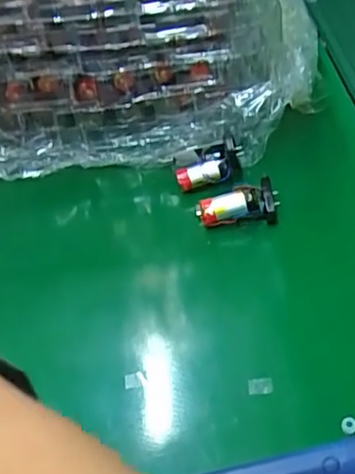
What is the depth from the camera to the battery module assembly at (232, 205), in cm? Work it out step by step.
Edge pixels: (195, 207), (278, 203)
Real size across the view ≈ 5.4 cm
Size in pixels = sqrt((278 - 195)^2 + (207 - 203)^2) = 83 px
Focal length ≈ 590 px
Depth = focal length * real size / size in pixels = 590 * 5.4 / 83 = 38.4 cm
